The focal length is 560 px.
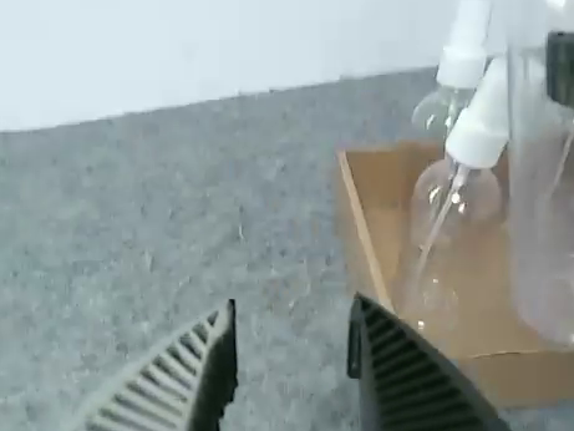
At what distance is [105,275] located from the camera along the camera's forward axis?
0.351 meters

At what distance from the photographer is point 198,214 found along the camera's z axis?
1.287 ft

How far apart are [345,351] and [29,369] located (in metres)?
0.169

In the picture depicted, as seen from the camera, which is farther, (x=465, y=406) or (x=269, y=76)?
(x=269, y=76)

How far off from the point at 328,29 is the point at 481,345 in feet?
1.039

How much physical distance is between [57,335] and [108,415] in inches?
9.91

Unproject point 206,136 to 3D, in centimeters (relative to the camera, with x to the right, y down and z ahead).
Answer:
(-6.7, -6.5, 46.7)

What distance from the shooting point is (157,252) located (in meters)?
0.366

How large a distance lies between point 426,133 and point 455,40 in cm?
5.2

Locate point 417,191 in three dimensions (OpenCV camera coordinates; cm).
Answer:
(6.1, -1.1, 26.0)

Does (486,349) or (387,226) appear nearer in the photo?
(486,349)

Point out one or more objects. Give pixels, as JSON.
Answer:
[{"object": "box", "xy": [364, 213]}]

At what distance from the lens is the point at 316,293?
334mm

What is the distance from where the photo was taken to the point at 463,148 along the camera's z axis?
0.234m

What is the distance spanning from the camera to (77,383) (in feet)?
0.966

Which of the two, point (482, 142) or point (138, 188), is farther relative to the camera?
point (138, 188)

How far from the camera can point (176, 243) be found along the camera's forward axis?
1.219ft

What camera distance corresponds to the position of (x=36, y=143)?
46.5cm
